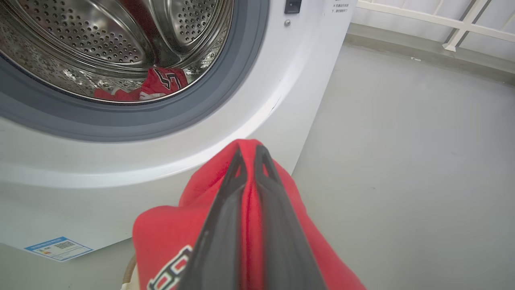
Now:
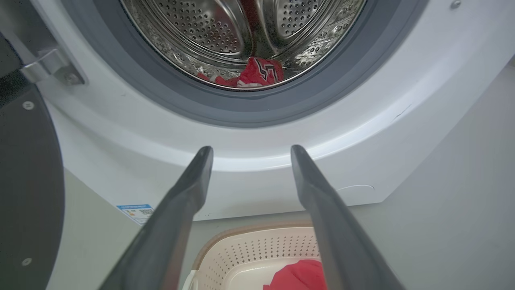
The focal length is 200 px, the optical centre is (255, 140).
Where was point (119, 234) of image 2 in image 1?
[38, 277]
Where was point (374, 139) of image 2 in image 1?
[263, 129]
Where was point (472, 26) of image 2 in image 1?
[305, 37]
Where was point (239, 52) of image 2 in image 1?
[141, 61]
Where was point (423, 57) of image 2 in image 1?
[279, 62]
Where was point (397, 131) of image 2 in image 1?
[278, 119]
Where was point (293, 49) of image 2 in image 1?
[196, 55]
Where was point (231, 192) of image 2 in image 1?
[152, 201]
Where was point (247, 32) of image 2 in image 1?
[145, 41]
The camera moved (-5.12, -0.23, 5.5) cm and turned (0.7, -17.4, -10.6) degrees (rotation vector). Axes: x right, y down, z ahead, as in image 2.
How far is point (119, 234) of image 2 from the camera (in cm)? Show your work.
Same point in image 1: (38, 277)
Lens distortion: too large to triangulate
Depth ≈ 50.0 cm
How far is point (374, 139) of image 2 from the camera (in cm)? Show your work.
Same point in image 1: (263, 129)
Lens distortion: small
Without the rotation = (263, 129) rotated by (-0.7, 17.4, 10.6) degrees = (328, 138)
Disparity in x = 328 - 374 = -46 px
Pixels from centre = 328 - 255 = 73 px
Depth = (focal length * move right - pixels from centre * move ahead) / disparity = (200 * (-5.12) - 73 * 5.5) / (-46) = (-1024 - 401.5) / (-46) = -1425.5 / (-46) = 31.0 cm
